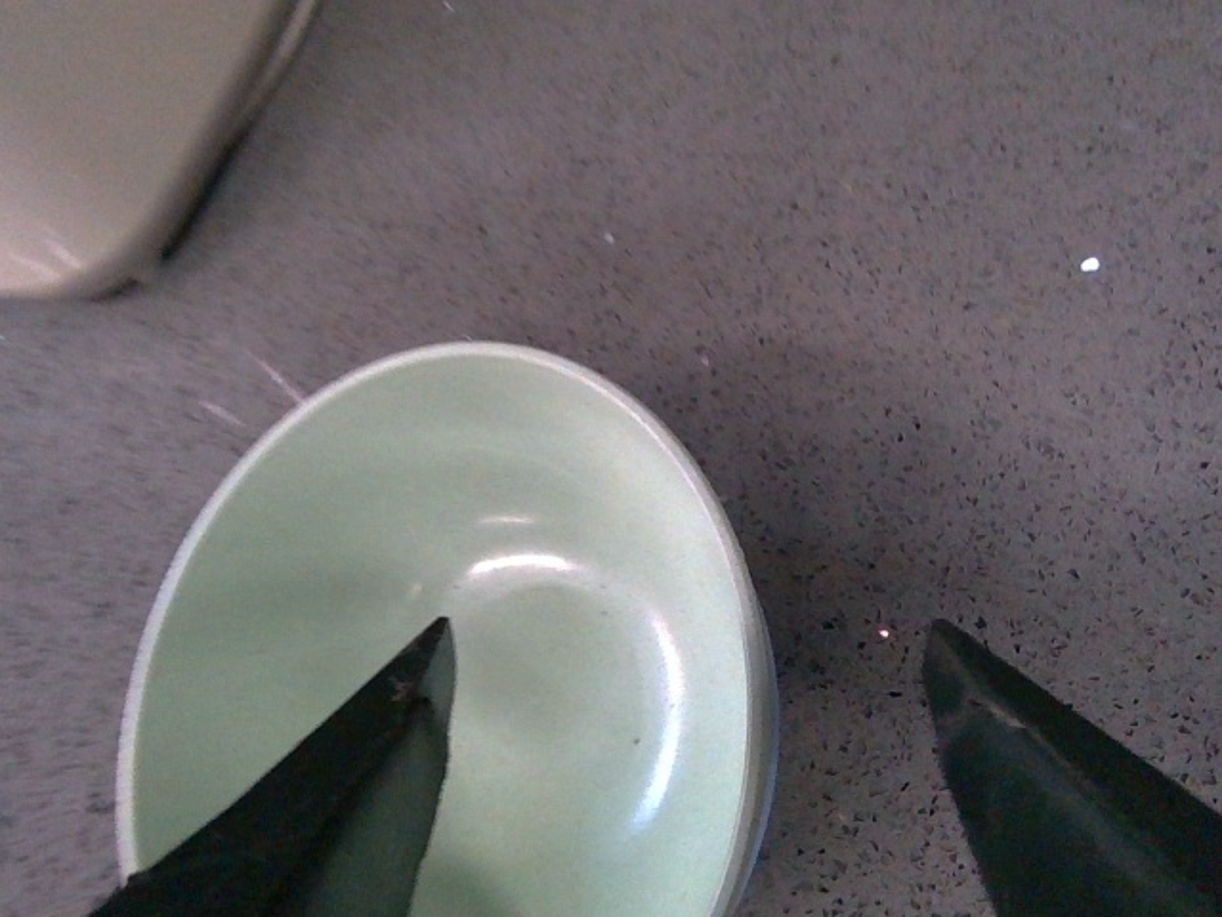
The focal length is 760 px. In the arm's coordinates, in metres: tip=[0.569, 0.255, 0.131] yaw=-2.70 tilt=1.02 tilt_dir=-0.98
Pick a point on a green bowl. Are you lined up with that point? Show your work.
Green bowl: at (482, 486)
Spot straight below the gripper: (735, 738)
Offset right in the picture ≈ -0.055 m
Offset up in the picture ≈ 0.055 m
Picture right, in the arm's axes = (cos(yaw), sin(yaw)) = (cos(-2.70), sin(-2.70)) = (-0.904, -0.427)
Picture up, in the arm's axes = (-sin(yaw), cos(yaw)) = (0.427, -0.904)
Move = offset right * picture right + offset up * picture up = -0.055 * (-0.904, -0.427) + 0.055 * (0.427, -0.904) = (0.073, -0.026) m
New position = tip + move = (0.569, 0.255) + (0.073, -0.026) = (0.642, 0.229) m
Length of the move = sqrt(0.073^2 + (-0.026)^2) = 0.077 m
Lined up (within 0.02 m)? 0.077 >= 0.02, so no
